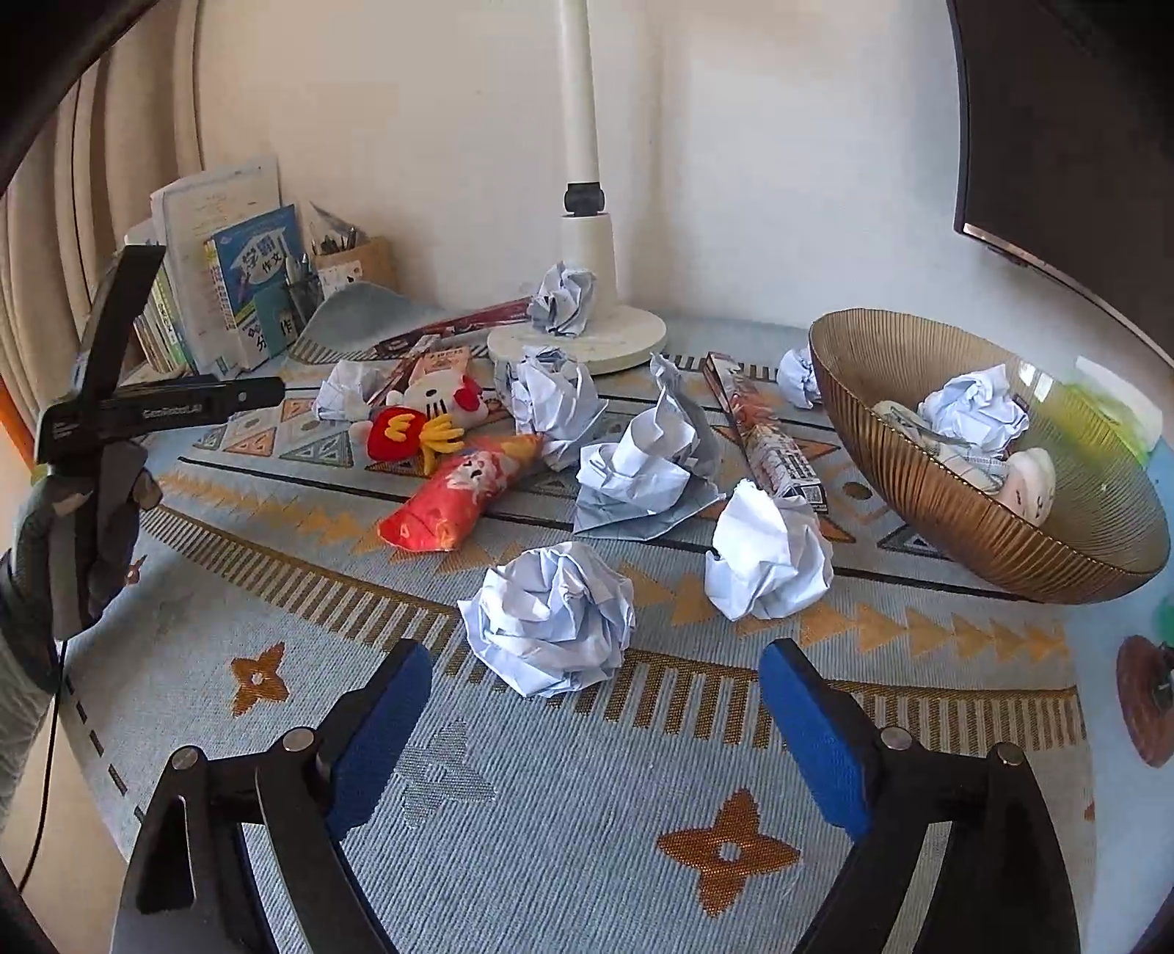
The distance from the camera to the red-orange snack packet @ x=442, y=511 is 19 centimeters.
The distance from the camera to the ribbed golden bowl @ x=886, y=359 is 27 centimeters.
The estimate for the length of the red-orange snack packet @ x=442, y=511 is 8 centimeters.
